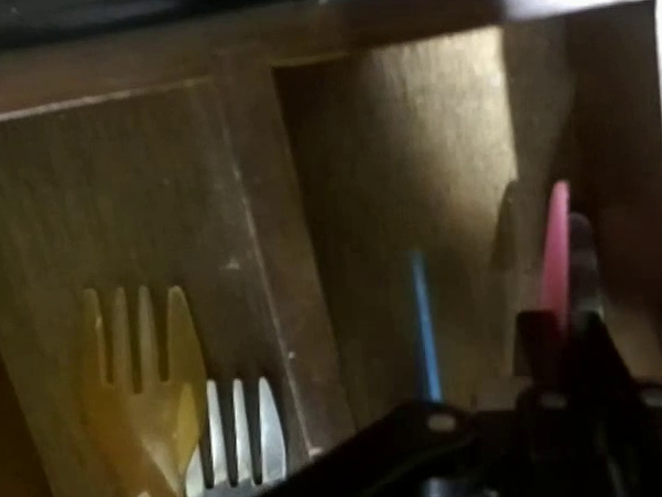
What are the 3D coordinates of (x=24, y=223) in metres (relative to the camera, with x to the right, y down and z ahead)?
(-0.062, -0.005, 0.173)

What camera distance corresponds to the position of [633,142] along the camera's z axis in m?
0.141

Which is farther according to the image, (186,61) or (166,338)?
(166,338)

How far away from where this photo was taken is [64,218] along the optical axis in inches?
6.83

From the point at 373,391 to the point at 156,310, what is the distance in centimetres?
5.1

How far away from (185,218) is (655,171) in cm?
9.5

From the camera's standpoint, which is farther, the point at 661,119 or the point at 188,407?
the point at 188,407

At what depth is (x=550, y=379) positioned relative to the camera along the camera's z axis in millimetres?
133

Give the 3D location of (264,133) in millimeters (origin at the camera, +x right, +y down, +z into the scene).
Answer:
(-10, -18, 128)

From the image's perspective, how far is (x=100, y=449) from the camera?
0.619ft

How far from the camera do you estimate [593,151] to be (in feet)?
0.531

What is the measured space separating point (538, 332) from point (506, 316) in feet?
0.097

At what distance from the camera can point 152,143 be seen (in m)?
0.169

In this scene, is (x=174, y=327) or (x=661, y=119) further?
(x=174, y=327)

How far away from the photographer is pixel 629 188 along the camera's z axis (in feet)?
0.484

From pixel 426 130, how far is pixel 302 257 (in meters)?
0.050

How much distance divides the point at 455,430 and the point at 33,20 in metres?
0.112

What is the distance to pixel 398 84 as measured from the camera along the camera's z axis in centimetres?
16.5

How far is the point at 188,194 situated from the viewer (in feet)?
0.568

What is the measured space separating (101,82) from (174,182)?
4.6 centimetres

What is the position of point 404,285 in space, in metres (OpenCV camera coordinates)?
(0.017, 0.008, 0.179)
